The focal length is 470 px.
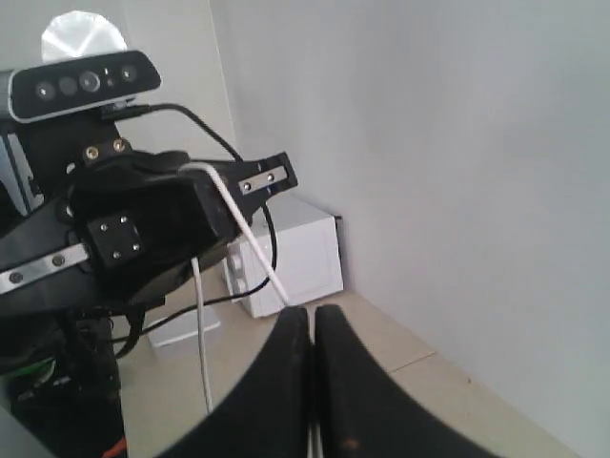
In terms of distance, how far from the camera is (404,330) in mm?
1189

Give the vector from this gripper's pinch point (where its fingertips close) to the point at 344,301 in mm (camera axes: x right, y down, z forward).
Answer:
(116, 232, 1236)

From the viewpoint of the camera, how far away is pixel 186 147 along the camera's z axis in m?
2.069

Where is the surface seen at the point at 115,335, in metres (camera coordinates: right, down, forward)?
(-0.537, 0.359, 1.354)

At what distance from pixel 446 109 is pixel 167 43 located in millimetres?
1433

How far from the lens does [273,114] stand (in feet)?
5.319

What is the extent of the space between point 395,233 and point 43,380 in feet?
3.218

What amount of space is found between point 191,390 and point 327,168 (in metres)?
0.680

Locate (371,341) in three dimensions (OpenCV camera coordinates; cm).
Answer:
(16.7, 32.5, 116.9)

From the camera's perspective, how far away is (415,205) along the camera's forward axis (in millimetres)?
1017

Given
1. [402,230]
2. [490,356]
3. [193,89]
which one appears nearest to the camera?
[490,356]

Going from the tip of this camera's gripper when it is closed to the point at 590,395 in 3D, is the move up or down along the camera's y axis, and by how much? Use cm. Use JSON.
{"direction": "down", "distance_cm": 25.8}

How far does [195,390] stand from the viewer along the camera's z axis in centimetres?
108.2

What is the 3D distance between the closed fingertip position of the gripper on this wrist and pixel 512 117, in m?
0.704

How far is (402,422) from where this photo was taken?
0.225ft

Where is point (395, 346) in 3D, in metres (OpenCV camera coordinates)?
(0.219, 0.328, 1.132)

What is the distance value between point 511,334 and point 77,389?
965mm

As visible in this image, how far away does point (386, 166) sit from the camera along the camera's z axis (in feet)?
3.521

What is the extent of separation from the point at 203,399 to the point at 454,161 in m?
0.736

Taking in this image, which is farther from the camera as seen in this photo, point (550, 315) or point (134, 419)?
point (134, 419)

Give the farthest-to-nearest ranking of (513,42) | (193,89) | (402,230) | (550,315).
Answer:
(193,89), (402,230), (550,315), (513,42)

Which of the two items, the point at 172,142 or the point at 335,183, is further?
the point at 172,142

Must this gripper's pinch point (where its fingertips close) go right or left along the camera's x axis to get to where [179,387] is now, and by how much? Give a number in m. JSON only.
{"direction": "left", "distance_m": 0.289}

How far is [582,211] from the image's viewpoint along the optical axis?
66.2 centimetres

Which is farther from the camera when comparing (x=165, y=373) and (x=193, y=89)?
(x=193, y=89)

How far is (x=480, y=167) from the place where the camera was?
0.813 m

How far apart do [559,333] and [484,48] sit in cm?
46.8
